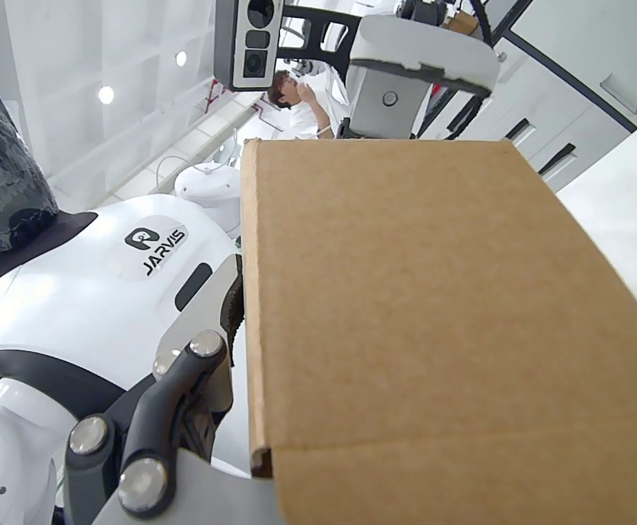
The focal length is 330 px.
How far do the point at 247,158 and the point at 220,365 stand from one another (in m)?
0.060

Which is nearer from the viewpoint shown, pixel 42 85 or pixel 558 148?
pixel 558 148

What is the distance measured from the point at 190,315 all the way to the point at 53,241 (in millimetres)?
368

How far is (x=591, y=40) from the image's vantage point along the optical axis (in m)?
0.706

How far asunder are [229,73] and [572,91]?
894mm

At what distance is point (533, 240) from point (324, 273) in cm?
5.2

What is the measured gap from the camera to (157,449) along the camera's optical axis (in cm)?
6.0

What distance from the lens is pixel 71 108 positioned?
3921 mm

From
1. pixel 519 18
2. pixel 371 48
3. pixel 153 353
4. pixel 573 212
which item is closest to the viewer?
pixel 371 48

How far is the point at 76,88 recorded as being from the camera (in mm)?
3849

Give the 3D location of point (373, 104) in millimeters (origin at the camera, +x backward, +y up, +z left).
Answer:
(-202, 96, -32)

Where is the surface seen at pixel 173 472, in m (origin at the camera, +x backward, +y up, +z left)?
(-0.058, -0.039, 0.027)

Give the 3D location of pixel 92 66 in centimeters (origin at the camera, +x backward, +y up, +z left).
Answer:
(-394.1, 261.3, 298.6)

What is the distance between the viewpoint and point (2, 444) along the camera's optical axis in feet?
0.778

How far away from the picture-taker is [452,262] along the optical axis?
78mm

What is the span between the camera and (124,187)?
5168 mm

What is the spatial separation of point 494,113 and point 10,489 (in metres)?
1.077

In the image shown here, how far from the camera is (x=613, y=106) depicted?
0.770m

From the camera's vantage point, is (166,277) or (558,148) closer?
(166,277)

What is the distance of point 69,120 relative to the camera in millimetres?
3971

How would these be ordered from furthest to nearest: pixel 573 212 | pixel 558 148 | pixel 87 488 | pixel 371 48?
pixel 558 148
pixel 573 212
pixel 371 48
pixel 87 488

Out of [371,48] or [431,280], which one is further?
[371,48]

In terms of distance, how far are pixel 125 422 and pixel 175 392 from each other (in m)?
0.016
